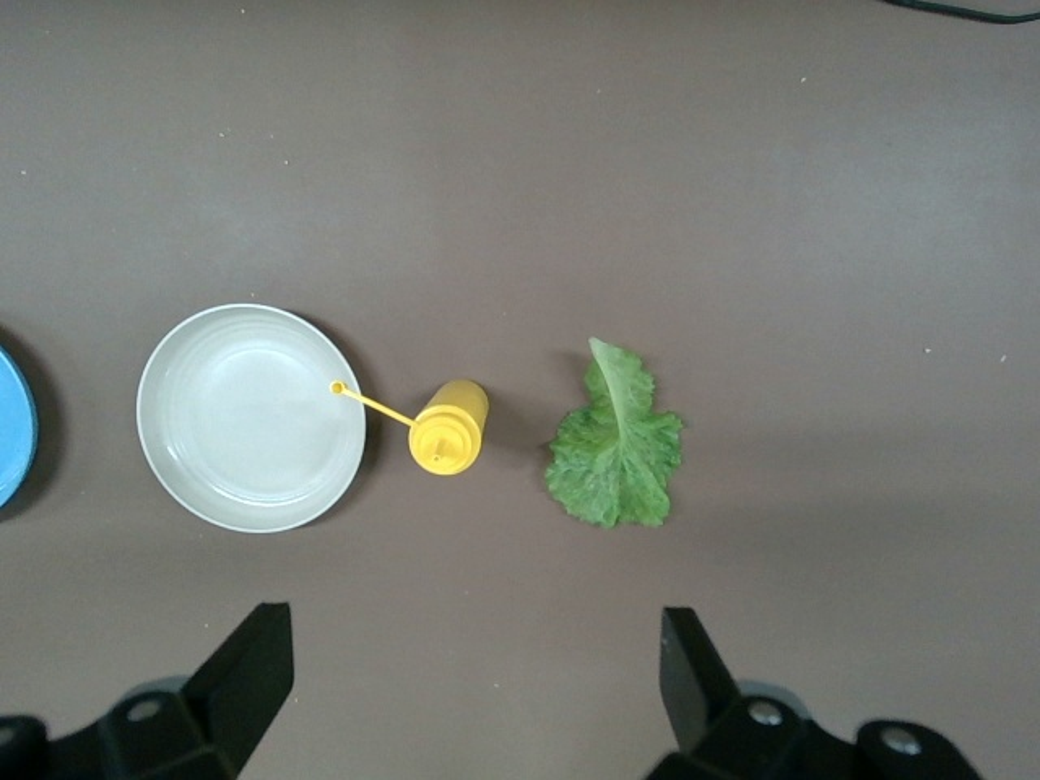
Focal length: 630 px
Let me know whether the beige plate at (246, 420) exceeds 0.5 meters in width.
Nope
Which is the closer of the two, the blue plate at (10, 426) or the yellow squeeze bottle? Answer in a sentence.
The yellow squeeze bottle is nearer.
The beige plate at (246, 420) is how far from the camera? Answer in a sentence.
It's about 0.552 meters away.
Would a 0.04 meters slot accommodate the green lettuce leaf widthwise?
Nope
